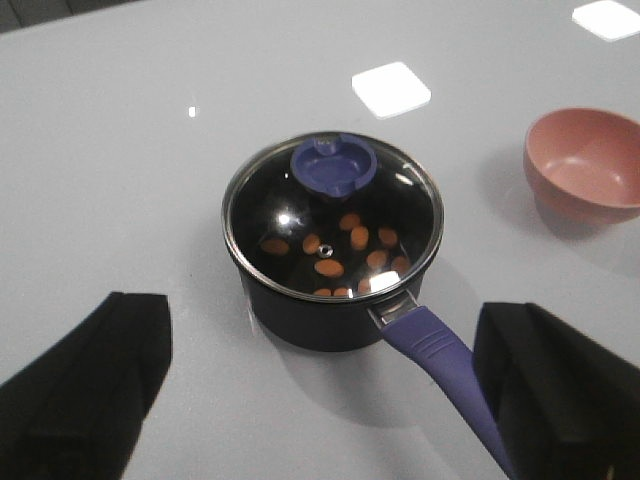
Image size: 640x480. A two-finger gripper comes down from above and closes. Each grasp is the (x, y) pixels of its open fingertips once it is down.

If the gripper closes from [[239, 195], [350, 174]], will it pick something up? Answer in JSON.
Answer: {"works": false, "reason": "finger_hits_object"}

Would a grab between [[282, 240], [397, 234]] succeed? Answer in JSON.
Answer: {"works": false, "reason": "misses"}

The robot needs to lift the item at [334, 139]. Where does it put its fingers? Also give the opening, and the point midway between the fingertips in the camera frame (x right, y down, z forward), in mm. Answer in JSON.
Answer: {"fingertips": [[282, 191], [389, 182]], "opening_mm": 81, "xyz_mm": [12, -25, 373]}

